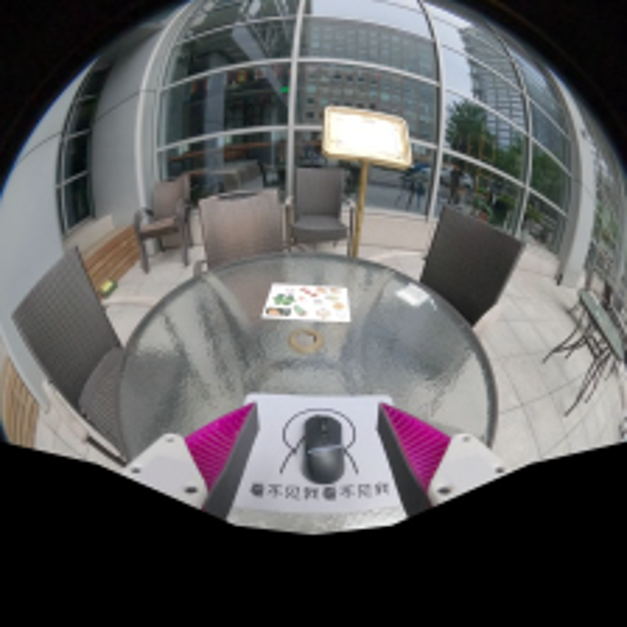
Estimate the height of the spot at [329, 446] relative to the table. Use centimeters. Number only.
4.6
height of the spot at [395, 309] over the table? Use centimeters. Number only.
0.0
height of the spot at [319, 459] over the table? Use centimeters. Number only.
4.1
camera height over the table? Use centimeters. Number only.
38.1
